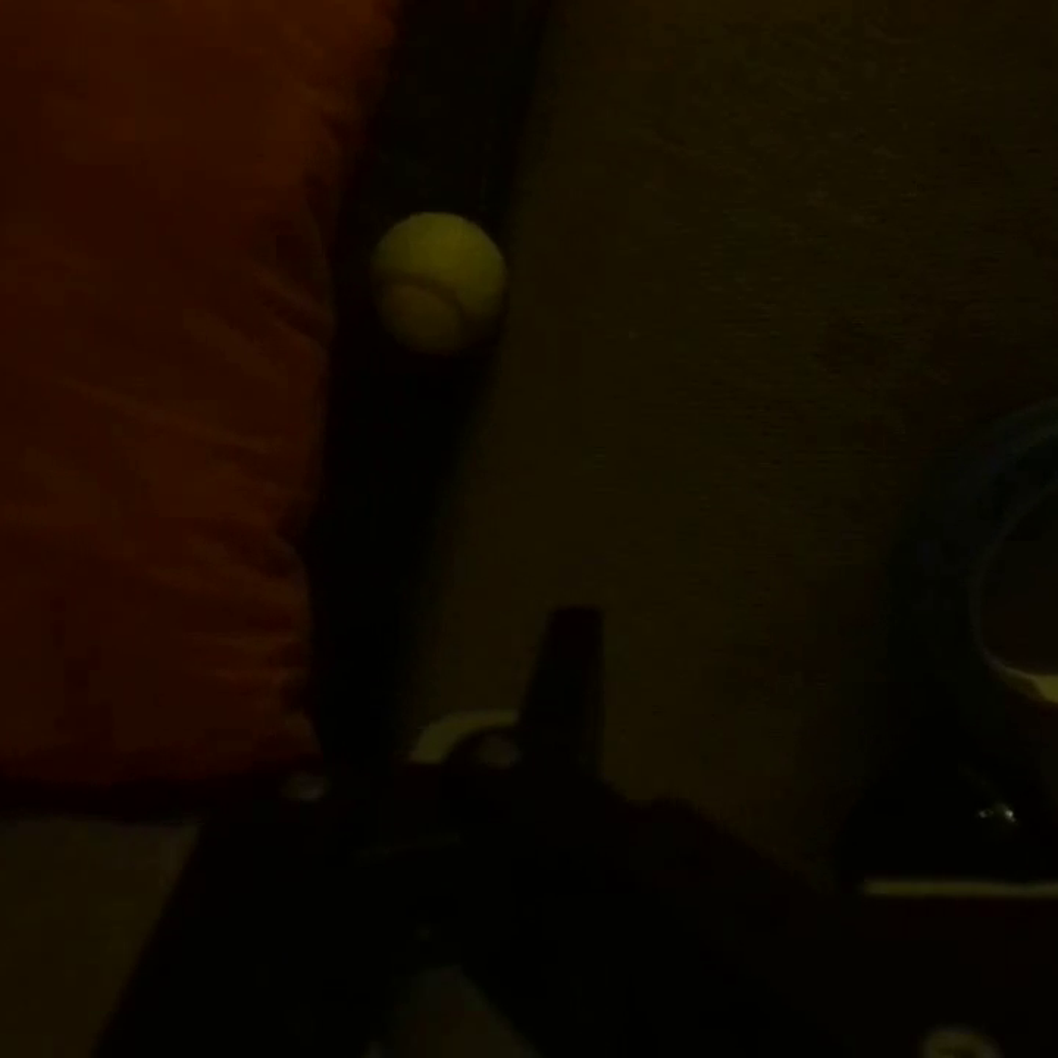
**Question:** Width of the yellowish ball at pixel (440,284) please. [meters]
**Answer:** 0.058m.

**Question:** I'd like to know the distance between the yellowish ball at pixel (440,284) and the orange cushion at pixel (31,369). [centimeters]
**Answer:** 16.4cm.

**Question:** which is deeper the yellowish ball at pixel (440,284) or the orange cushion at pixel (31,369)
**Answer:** The yellowish ball.

